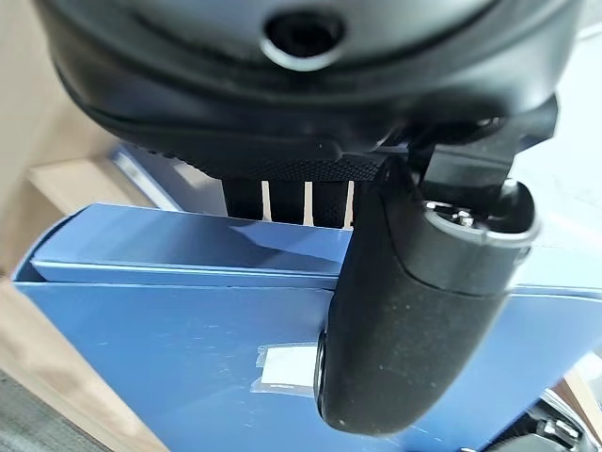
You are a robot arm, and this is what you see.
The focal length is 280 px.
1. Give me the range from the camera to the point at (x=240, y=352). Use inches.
roughly 4.8 inches
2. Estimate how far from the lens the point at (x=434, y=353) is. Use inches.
roughly 2.9 inches
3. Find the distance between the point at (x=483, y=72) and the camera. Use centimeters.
roughly 4.7 centimeters
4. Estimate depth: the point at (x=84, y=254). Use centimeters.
roughly 9.3 centimeters
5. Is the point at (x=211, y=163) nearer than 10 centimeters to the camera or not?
yes
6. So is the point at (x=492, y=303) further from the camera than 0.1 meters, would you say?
no
